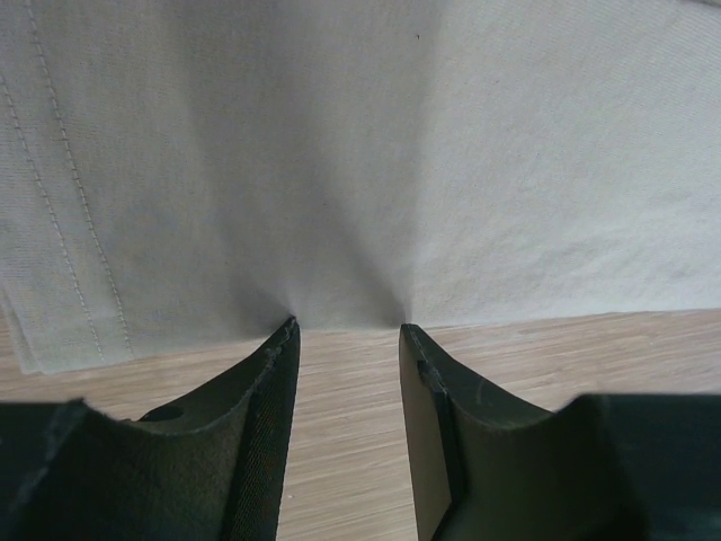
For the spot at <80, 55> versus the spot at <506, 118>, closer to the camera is the spot at <80, 55>.
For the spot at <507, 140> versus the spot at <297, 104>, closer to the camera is the spot at <297, 104>.
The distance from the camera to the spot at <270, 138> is 104 mm.
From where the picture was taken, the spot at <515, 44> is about 103 mm away.
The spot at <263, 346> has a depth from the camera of 116 mm.
